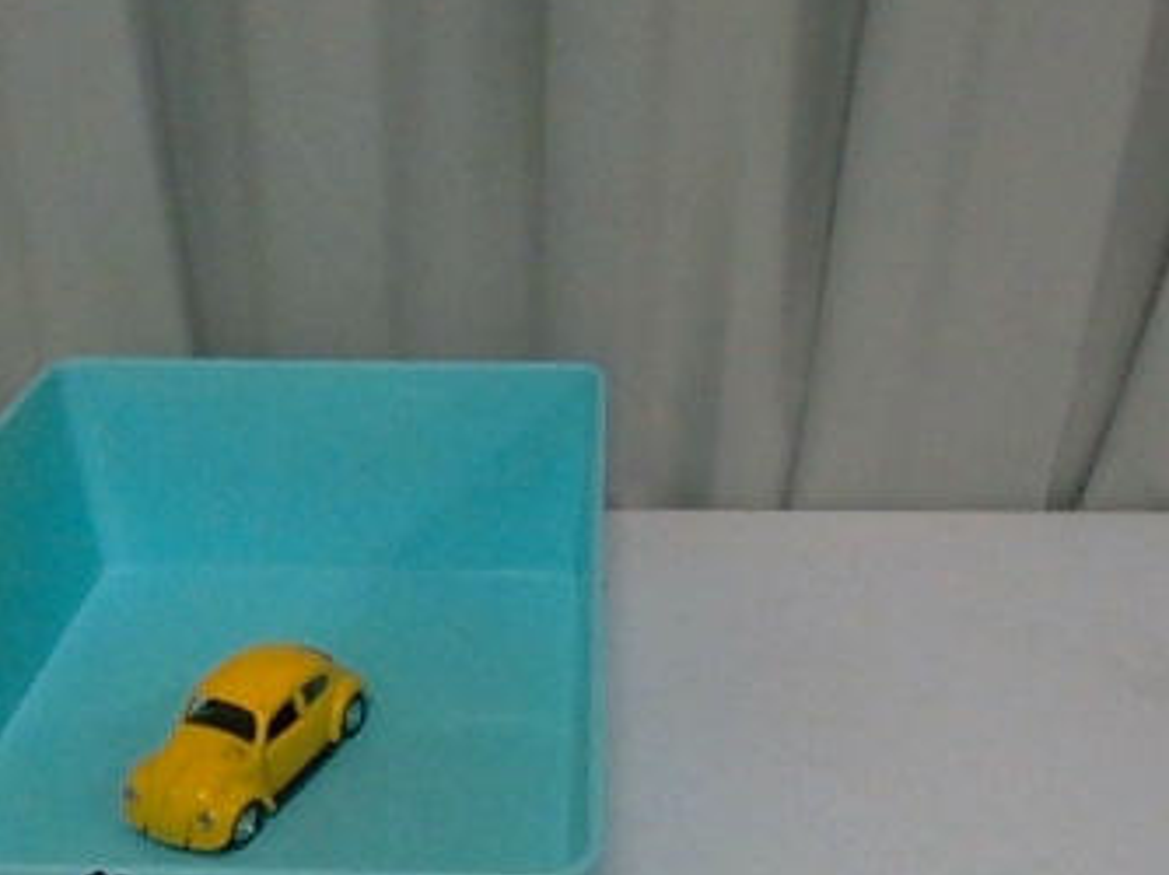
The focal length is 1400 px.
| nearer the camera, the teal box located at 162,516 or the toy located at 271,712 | toy |
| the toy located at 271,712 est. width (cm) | 5 |
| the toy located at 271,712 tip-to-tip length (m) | 0.09 |
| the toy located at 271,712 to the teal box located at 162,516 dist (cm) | 18 |
